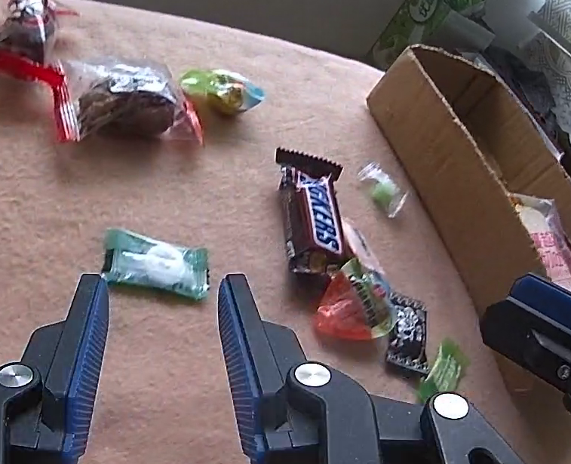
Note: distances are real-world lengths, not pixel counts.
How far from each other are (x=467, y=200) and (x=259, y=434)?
0.255 metres

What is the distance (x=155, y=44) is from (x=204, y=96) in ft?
0.184

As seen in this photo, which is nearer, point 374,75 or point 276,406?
point 276,406

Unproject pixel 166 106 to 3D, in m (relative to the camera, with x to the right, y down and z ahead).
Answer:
(-0.058, -0.062, 0.217)

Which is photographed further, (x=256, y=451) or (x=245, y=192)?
(x=245, y=192)

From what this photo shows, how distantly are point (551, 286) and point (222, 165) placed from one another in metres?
0.182

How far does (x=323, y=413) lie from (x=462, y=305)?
243 mm

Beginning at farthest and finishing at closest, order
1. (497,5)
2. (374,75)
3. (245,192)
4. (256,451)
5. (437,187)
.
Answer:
(497,5) > (374,75) > (437,187) > (245,192) > (256,451)

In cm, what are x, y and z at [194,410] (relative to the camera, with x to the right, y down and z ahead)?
(-3.2, 7.0, 17.0)

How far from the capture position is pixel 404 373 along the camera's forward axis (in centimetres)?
23.6

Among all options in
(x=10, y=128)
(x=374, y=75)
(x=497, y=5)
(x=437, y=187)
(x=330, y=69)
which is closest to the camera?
(x=10, y=128)

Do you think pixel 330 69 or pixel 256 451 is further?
pixel 330 69

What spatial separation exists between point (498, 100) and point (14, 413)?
0.471m

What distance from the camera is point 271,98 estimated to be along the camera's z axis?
0.305 metres

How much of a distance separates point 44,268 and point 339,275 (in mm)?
137

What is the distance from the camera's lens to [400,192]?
30.3 cm

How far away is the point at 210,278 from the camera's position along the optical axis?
0.207 meters

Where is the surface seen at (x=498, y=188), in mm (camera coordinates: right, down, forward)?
(135, -22, 268)

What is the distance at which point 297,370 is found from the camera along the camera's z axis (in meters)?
0.087

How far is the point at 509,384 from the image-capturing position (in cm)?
27.5

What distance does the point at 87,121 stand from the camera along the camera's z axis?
0.199 m

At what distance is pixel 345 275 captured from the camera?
229 millimetres

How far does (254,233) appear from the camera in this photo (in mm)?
235
